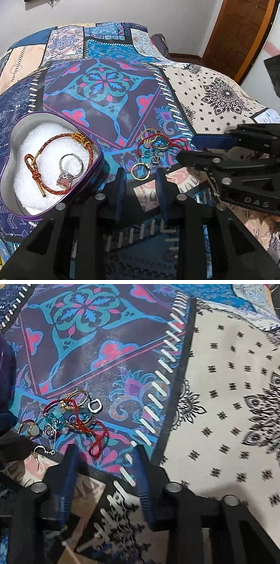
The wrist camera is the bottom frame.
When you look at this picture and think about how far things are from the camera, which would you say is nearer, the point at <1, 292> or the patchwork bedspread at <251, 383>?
The patchwork bedspread at <251, 383> is the nearer one.
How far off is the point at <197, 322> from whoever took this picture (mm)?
It's 158 mm away.
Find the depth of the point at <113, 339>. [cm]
It's about 15.5 cm away.
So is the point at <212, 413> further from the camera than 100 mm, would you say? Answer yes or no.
yes
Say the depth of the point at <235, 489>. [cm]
Estimated at 10.3 cm.
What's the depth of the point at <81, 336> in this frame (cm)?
Looks like 15.7 cm.
